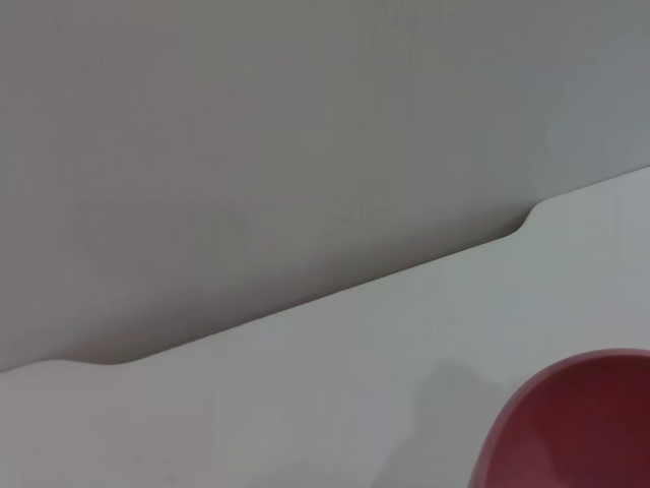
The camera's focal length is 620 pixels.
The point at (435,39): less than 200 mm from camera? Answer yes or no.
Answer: no
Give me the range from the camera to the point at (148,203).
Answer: ~357 mm
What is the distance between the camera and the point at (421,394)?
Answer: ~392 mm
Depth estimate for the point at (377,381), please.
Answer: ~397 mm
